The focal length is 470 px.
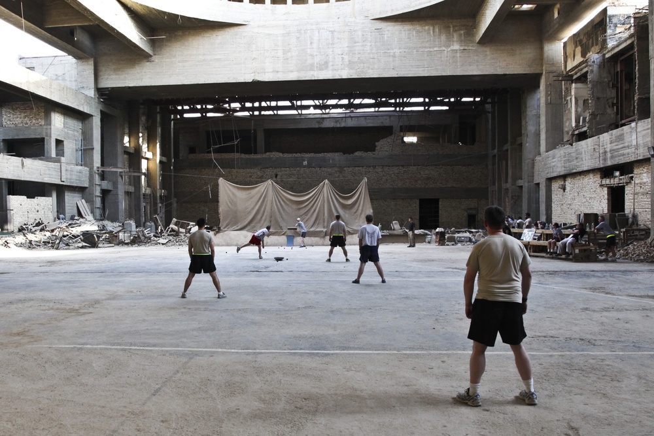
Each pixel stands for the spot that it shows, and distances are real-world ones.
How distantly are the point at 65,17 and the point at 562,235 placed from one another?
2299 centimetres

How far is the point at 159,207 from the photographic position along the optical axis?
3225cm

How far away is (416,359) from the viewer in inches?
169

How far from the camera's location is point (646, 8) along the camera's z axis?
679 inches

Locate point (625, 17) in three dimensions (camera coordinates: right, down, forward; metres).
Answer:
(11.41, -7.65, 17.92)

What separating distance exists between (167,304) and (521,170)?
81.1ft

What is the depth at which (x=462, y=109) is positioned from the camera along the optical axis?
32438mm

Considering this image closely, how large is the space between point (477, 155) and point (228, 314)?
29.4 meters

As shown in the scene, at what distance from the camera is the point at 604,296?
25.4 ft

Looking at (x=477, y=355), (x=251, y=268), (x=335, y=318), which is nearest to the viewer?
(x=477, y=355)

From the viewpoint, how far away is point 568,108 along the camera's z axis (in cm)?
2164

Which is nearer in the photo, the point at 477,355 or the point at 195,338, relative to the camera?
the point at 477,355

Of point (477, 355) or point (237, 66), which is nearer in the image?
point (477, 355)

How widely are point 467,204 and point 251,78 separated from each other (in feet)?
57.8

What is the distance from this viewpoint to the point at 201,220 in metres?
7.94

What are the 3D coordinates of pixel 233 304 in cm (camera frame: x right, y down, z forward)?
(-141, 132, 712)

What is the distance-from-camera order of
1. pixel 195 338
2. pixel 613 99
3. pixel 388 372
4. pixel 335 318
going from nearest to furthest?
pixel 388 372 → pixel 195 338 → pixel 335 318 → pixel 613 99

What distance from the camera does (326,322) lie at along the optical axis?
5867 millimetres

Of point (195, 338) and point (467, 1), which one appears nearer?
point (195, 338)

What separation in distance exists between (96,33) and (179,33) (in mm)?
4412

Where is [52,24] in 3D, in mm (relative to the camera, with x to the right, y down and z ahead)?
(-12765, -9007, 21812)

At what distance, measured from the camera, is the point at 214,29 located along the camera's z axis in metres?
23.8

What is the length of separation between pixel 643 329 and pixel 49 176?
82.2 feet
